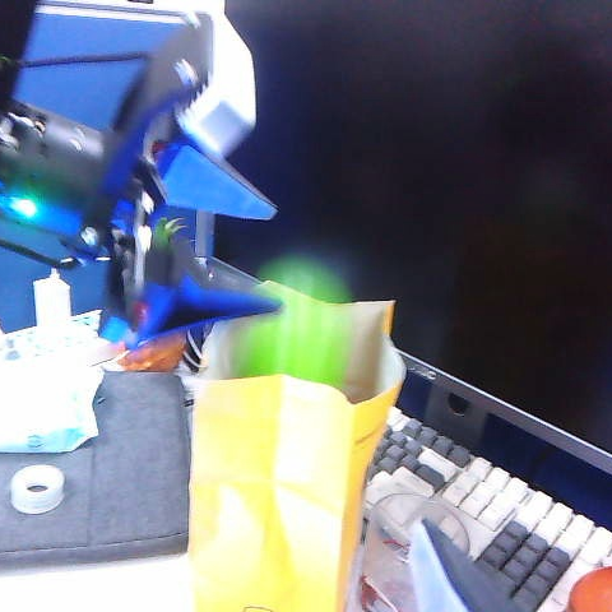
* **the bag at pixel (x=283, y=446) depth from viewpoint (inches):** 12.1
* **the bag at pixel (x=283, y=446) horizontal side vs hand:** right
